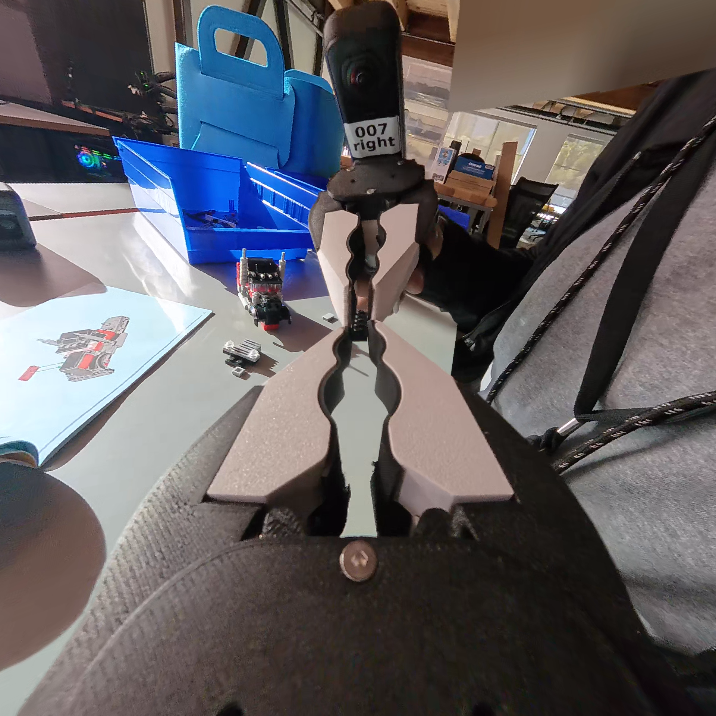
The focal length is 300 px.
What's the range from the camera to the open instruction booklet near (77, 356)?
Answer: 0.230 metres.
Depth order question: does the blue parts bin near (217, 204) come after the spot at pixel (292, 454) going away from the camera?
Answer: Yes.
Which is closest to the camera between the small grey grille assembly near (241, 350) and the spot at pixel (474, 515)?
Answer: The spot at pixel (474, 515).
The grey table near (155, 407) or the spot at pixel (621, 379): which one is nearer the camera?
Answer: The spot at pixel (621, 379).
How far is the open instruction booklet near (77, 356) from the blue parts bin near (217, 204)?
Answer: 0.507 metres.
